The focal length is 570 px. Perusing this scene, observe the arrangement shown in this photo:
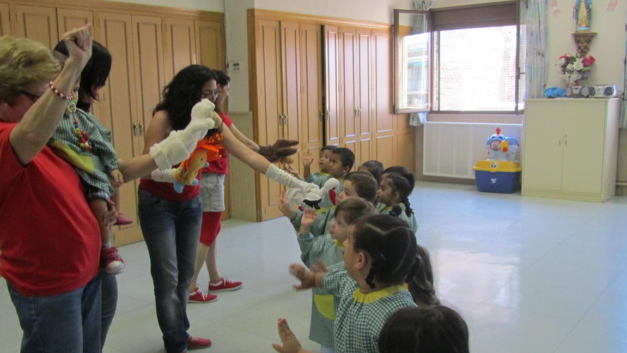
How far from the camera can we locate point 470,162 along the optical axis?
810 cm

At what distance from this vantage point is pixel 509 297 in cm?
373

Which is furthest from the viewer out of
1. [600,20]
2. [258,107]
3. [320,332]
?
[600,20]

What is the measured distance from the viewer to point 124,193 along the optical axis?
516 cm

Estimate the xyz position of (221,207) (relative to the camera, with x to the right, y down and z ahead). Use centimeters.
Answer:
(-62, 21, 386)

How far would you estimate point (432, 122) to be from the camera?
839cm

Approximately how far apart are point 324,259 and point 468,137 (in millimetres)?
6048

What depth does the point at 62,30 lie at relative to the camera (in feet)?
15.2

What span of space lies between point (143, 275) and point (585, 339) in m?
3.01

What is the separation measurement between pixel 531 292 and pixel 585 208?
3.10 metres

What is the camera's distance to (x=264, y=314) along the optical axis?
3.51 metres

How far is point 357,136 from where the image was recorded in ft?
24.5

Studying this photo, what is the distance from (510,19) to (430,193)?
2.55 m

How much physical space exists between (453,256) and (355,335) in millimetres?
3176

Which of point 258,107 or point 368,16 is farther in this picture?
point 368,16

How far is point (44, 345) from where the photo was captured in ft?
5.06

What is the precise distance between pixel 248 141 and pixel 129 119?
1866mm

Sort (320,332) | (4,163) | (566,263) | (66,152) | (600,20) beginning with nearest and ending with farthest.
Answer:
1. (4,163)
2. (66,152)
3. (320,332)
4. (566,263)
5. (600,20)

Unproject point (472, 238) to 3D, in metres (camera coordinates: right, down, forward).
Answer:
(1.45, 0.56, 5.26)

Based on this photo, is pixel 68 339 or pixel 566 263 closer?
pixel 68 339

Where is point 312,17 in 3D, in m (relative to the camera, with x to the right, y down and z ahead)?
(-0.01, -1.82, 6.60)

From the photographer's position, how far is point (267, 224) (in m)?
6.00

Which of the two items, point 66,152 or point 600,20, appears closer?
point 66,152
